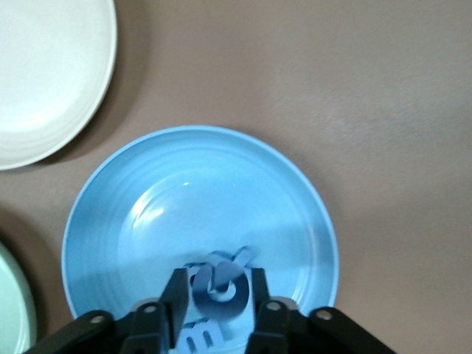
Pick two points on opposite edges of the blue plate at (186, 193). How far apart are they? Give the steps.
Real size ≈ 18.5 cm
Opposite edges: (67, 223), (329, 218)
Size in the image = √((329 - 67)² + (223 - 218)²) = 262 px
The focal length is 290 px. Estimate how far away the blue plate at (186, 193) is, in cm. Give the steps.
Distance from the camera = focal length · real size / size in the image = 290 · 18.5 / 262 = 20.5 cm
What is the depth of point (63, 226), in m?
0.233
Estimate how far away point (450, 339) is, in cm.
21.6
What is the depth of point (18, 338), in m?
0.235
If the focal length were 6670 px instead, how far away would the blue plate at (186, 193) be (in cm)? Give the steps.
Distance from the camera = focal length · real size / size in the image = 6670 · 18.5 / 262 = 471.0 cm
